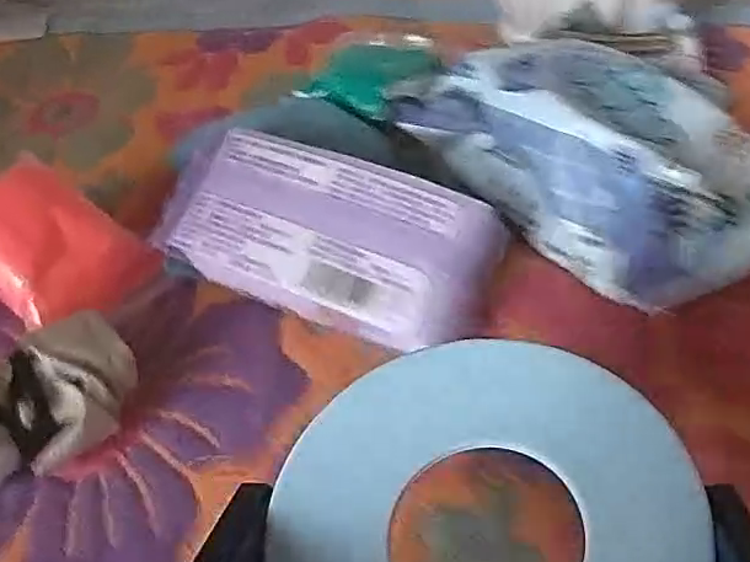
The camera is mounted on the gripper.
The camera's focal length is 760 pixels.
Operator: If the purple tissue pack at pixel [331, 231] is tapped gently on its right side as the camera sees it, so it shifts a bit, are the orange soft pack at pixel [42, 244] and the purple tissue pack at pixel [331, 231] closer together or further apart afterwards?
(A) closer together
(B) further apart
Robot: A
Operator: In a photo editor, should I drag the purple tissue pack at pixel [331, 231] right or left to bring it horizontally closer to the blue patterned pack at pixel [614, 182]?
(A) left
(B) right
Robot: B
Operator: To slide the orange soft pack at pixel [42, 244] away from the blue patterned pack at pixel [614, 182], which way do I push it, left or right, from the camera's view?
(A) left
(B) right
Robot: A
